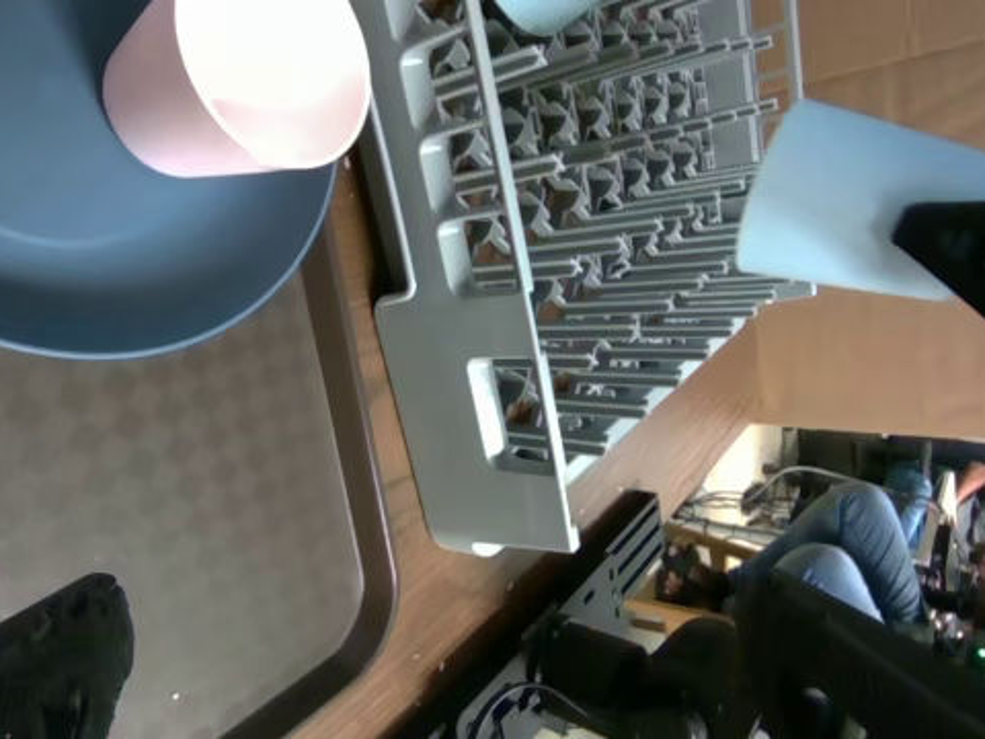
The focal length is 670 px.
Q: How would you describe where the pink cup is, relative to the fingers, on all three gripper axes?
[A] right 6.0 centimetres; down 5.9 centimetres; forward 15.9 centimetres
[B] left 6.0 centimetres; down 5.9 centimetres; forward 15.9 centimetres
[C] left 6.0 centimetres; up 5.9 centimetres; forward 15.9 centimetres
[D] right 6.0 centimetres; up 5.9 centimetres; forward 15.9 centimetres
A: C
